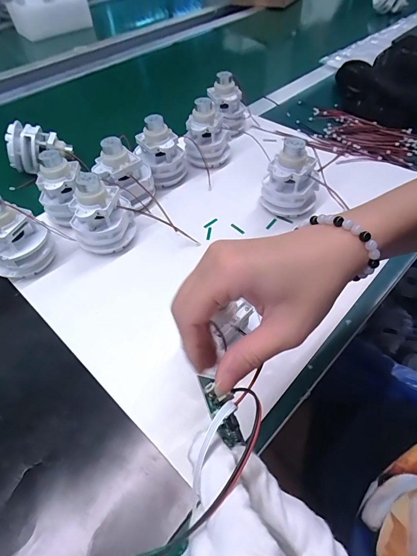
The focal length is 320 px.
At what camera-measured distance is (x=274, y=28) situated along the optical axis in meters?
1.08

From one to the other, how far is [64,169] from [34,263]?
0.381 ft

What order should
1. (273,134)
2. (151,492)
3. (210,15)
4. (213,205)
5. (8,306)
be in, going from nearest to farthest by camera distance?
(151,492)
(8,306)
(213,205)
(273,134)
(210,15)

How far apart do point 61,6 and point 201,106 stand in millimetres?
885

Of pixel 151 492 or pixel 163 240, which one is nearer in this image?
pixel 151 492

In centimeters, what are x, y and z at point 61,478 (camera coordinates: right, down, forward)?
(-11.0, 15.0, 24.2)

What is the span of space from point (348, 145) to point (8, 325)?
52.1 cm

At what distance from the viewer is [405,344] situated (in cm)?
64.2

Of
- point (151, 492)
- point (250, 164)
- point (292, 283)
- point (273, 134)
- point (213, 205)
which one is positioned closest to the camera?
point (292, 283)

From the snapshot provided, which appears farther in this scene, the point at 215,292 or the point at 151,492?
the point at 151,492

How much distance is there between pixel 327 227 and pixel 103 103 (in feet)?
2.88

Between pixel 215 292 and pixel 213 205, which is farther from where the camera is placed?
pixel 213 205

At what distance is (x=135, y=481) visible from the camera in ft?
0.78

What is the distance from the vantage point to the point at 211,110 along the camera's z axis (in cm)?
44.4

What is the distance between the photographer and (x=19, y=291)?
13.97 inches

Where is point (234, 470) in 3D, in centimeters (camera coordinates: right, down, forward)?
(1.1, 8.3, 13.9)

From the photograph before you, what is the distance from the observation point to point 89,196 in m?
0.34

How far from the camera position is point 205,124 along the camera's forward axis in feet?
1.45

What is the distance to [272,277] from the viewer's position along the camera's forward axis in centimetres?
16.3

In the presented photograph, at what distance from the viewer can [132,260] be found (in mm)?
383

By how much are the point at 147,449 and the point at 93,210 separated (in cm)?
23.4

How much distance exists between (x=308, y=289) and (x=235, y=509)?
0.331 ft

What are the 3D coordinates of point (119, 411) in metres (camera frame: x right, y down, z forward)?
(-0.073, 0.110, 0.266)
